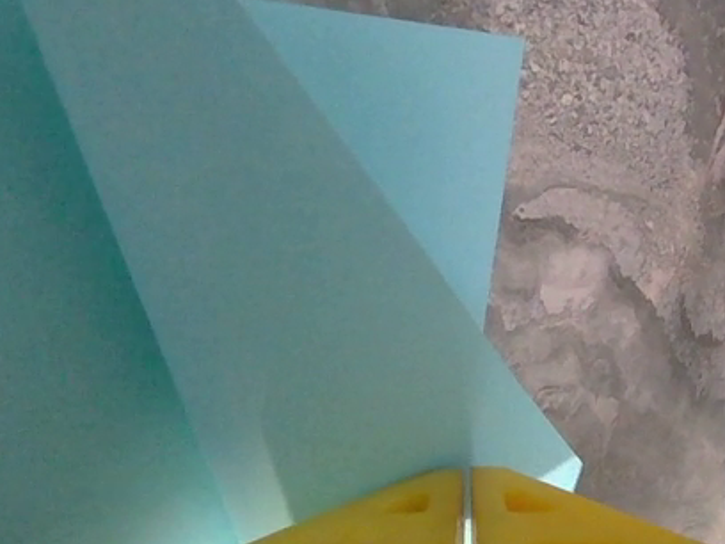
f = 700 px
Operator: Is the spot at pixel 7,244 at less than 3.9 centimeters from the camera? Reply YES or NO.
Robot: NO
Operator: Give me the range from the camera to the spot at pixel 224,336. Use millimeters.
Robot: 72 millimeters
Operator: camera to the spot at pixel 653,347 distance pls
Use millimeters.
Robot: 177 millimeters
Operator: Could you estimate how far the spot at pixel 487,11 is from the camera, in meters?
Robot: 0.110 meters
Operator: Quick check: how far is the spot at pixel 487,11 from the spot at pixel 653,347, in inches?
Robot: 4.2 inches
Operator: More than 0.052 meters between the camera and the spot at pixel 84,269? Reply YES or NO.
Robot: YES
